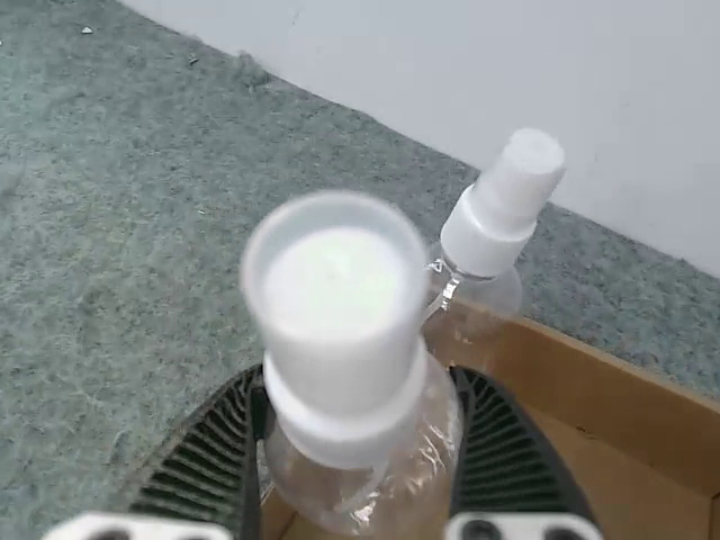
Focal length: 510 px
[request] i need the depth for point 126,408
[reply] 27.7cm
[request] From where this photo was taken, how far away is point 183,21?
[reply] 47.9cm
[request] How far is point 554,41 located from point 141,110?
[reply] 31.9cm
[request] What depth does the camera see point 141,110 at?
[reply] 42.5cm
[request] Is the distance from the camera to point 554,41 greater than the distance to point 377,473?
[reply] yes
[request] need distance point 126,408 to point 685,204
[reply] 38.4cm
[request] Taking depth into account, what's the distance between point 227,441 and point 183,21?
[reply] 48.4cm
